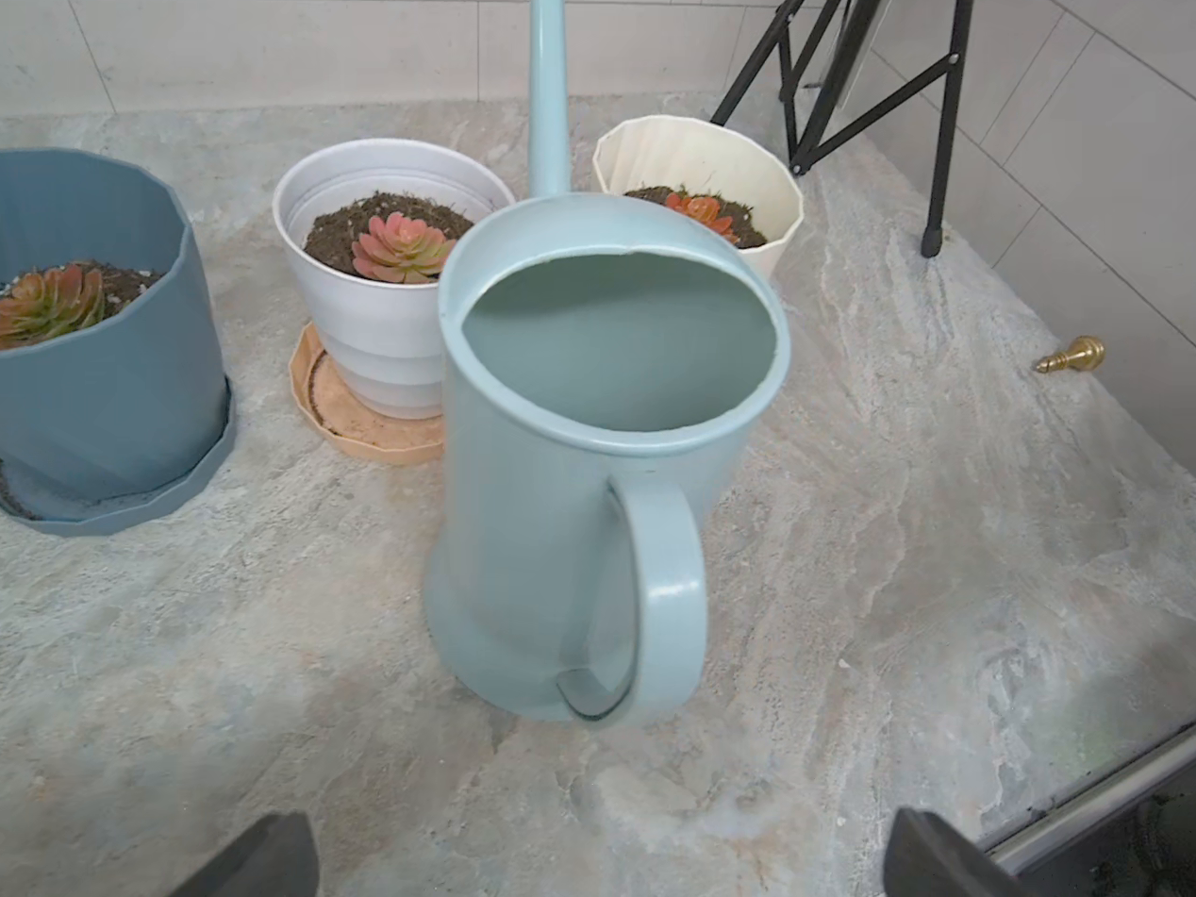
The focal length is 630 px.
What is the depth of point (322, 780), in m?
0.30
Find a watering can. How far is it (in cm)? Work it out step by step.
Position in the image: (588, 487)
Opposite edges: (438, 294), (778, 388)
Apparent size = √((778 - 438)² + (388 - 294)²) = 353 px
Real size ≈ 10.1 cm
Depth = focal length × real size / apparent size = 630 × 10.1 / 353 = 18.0 cm
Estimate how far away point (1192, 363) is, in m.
0.58
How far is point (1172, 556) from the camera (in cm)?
45.9
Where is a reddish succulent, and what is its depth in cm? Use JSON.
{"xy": [54, 302], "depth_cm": 30.0}
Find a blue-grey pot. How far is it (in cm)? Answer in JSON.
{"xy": [97, 412], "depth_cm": 28.4}
